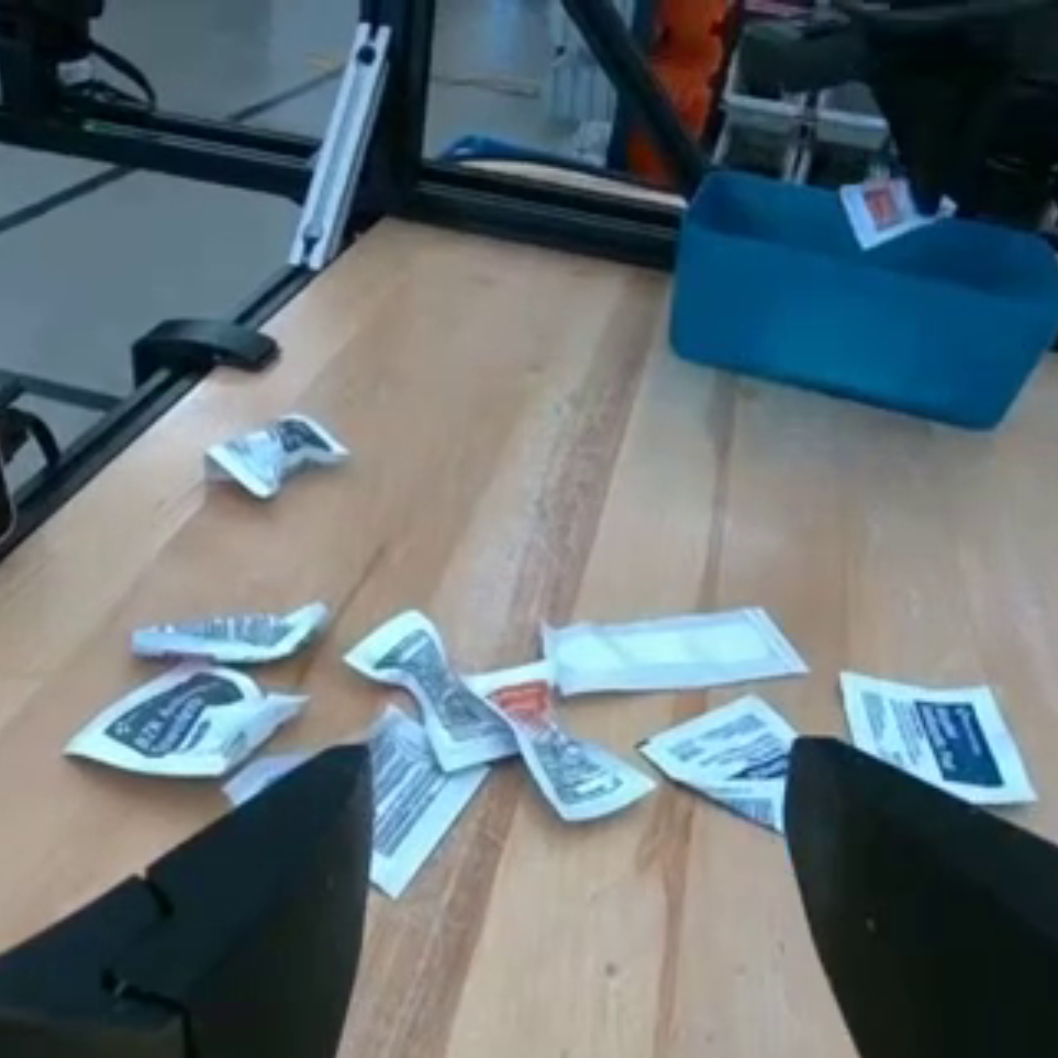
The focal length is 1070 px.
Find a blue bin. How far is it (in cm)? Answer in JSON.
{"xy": [911, 327], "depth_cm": 50.1}
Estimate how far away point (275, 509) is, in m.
0.393
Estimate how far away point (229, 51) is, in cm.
377.1
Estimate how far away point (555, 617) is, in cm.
36.1
